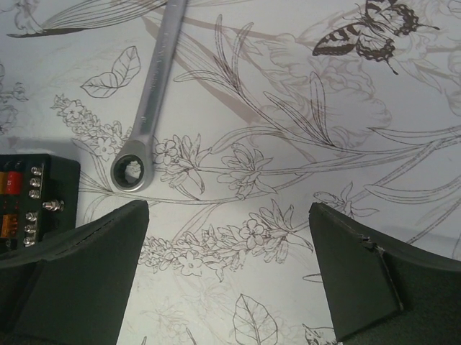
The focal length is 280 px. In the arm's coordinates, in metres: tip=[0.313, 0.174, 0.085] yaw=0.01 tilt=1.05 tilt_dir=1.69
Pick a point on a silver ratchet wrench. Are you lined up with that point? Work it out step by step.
Silver ratchet wrench: at (137, 150)
Going straight down, the gripper lands at: (244, 212)
Error right in the picture ≈ -0.089 m
Error up in the picture ≈ 0.052 m
Picture right, in the arm's axes = (cos(yaw), sin(yaw)) = (cos(0.01), sin(0.01)) = (1.000, 0.010)
Picture up, in the arm's axes = (-sin(yaw), cos(yaw)) = (-0.010, 1.000)
Move = error right * picture right + error up * picture up = -0.089 * (1.000, 0.010) + 0.052 * (-0.010, 1.000) = (-0.090, 0.051) m
Goal = tip + move = (0.313, 0.174) + (-0.090, 0.051) = (0.223, 0.225) m
Distance to move = sqrt((-0.090)^2 + 0.051^2) = 0.103 m
Lined up (within 0.02 m)? 0.103 >= 0.02, so no
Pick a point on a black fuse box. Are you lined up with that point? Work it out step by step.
Black fuse box: at (39, 183)
Going straight down, the gripper lands at: (244, 212)
Error right in the picture ≈ -0.171 m
Error up in the picture ≈ 0.024 m
Picture right, in the arm's axes = (cos(yaw), sin(yaw)) = (cos(0.01), sin(0.01)) = (1.000, 0.010)
Picture up, in the arm's axes = (-sin(yaw), cos(yaw)) = (-0.010, 1.000)
Move = error right * picture right + error up * picture up = -0.171 * (1.000, 0.010) + 0.024 * (-0.010, 1.000) = (-0.171, 0.022) m
Goal = tip + move = (0.313, 0.174) + (-0.171, 0.022) = (0.142, 0.196) m
Distance to move = sqrt((-0.171)^2 + 0.022^2) = 0.172 m
Lined up (within 0.02 m)? 0.172 >= 0.02, so no
